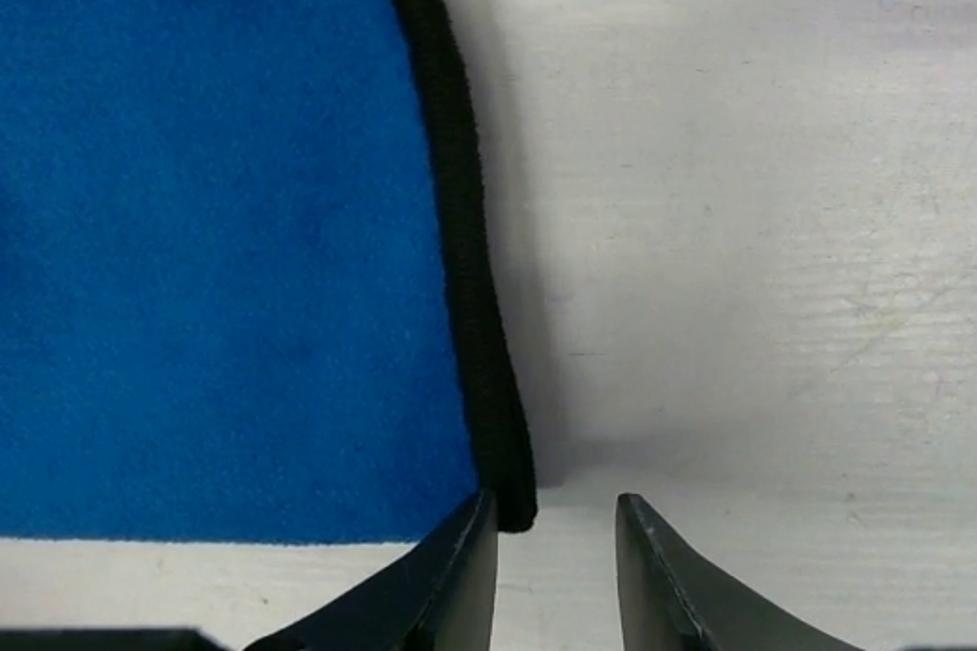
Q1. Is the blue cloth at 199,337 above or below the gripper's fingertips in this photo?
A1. above

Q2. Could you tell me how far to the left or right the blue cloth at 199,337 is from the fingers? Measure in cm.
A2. 8.1 left

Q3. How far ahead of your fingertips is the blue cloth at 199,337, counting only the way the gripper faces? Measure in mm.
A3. 39

